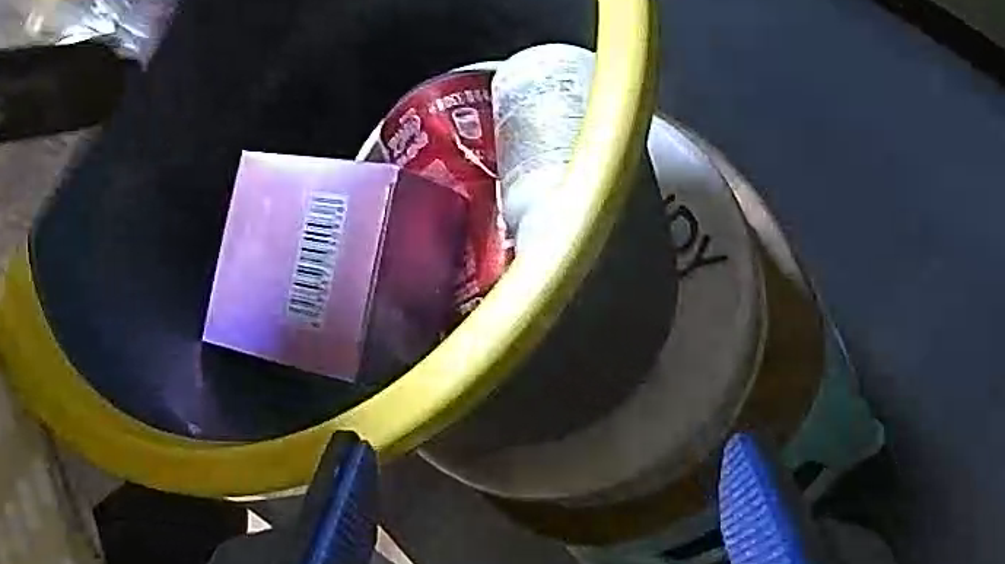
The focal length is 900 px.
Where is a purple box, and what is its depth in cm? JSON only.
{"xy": [339, 255], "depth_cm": 31.4}
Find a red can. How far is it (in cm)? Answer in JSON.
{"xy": [436, 130], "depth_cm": 35.9}
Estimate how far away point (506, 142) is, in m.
0.33
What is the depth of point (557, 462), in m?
0.44
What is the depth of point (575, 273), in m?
0.20
